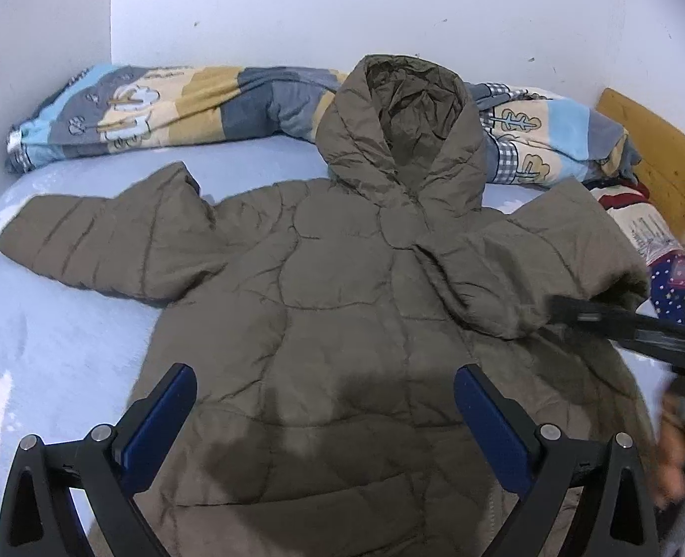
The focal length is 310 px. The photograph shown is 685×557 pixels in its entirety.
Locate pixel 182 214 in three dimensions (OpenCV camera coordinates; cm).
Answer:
(-14.8, -6.0, 25.3)

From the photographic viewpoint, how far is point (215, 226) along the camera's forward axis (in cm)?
26.8

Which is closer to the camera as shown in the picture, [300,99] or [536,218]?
[536,218]

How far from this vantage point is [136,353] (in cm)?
20.6

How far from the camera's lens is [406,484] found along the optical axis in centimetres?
14.7

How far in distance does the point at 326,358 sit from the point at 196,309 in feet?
0.339

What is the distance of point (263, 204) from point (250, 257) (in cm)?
10.6

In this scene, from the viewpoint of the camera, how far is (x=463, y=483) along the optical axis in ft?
0.489

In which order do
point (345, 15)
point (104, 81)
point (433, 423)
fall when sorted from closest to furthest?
point (433, 423) < point (104, 81) < point (345, 15)

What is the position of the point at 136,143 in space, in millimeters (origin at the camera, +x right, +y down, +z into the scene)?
(-402, -267, 458)

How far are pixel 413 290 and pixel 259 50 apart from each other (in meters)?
0.923

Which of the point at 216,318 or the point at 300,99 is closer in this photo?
the point at 216,318

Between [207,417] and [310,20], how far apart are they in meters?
1.015

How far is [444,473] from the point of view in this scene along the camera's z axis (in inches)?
6.06

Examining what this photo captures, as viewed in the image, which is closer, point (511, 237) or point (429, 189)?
point (511, 237)

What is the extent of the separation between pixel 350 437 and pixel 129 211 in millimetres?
300

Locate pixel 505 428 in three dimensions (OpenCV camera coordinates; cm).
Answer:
(4.6, 4.1, 6.9)

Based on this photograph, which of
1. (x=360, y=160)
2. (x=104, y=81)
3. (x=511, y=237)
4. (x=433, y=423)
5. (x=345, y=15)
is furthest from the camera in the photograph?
(x=345, y=15)

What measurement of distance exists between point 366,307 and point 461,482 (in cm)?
15.3

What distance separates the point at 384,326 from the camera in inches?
9.10

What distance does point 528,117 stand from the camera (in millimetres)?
560

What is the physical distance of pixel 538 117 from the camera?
551 millimetres

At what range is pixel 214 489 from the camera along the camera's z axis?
5.00 inches
